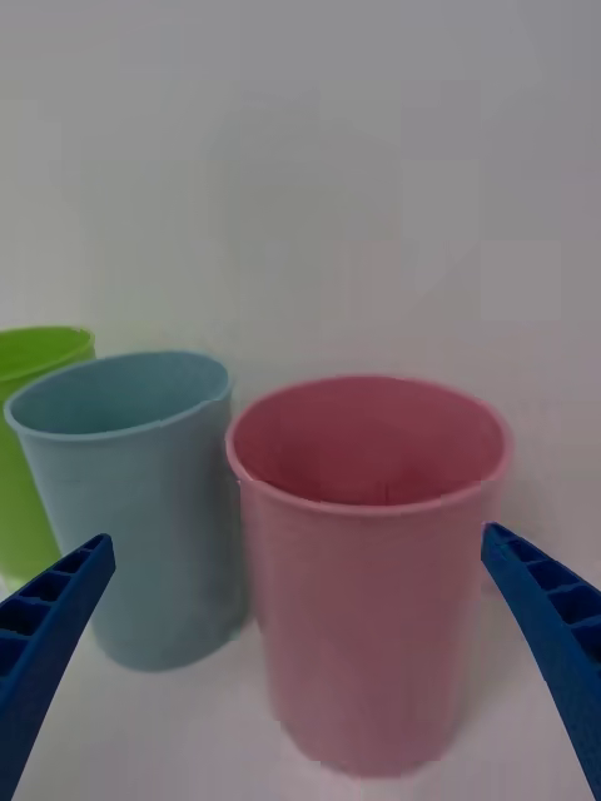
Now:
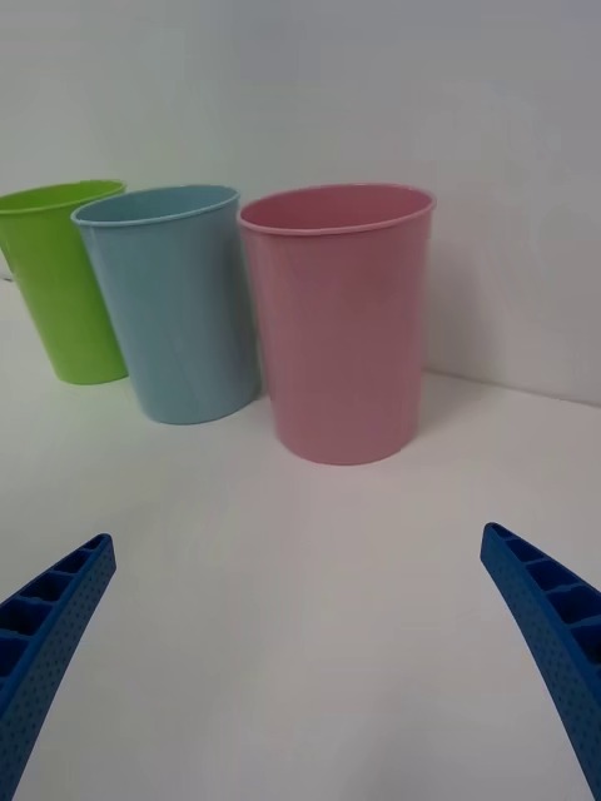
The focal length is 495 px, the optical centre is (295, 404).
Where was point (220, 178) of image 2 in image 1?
[210, 337]
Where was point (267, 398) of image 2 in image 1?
[256, 628]
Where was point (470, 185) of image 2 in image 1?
[529, 387]
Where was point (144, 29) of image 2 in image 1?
[129, 173]
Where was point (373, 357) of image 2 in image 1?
[415, 654]
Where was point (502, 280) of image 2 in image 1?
[569, 500]
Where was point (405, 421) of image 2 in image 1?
[450, 709]
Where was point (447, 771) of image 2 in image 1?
out of view
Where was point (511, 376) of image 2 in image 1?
hidden
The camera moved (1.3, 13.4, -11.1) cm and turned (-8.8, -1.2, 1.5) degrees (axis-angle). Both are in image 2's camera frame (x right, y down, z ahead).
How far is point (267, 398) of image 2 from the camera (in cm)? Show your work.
Match in image 1: (256, 628)
Lens distortion: small
Without the rotation = (256, 628) rotated by (8.8, 1.2, -1.5) degrees = (273, 542)
Shift in y = 542 - 398 = 144 px
Pixels from centre = 542 - 404 = 138 px
Depth = (focal length · move down - pixels from centre · move ahead) / shift = (495 · 13.4 - 138 · (-11.1)) / 144 = (6633 - (-1531.8)) / 144 = 8164.8 / 144 = 56.7 cm
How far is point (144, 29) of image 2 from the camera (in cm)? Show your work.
Match in image 1: (129, 173)
Lens distortion: too large to triangulate
Depth ≈ 54.7 cm
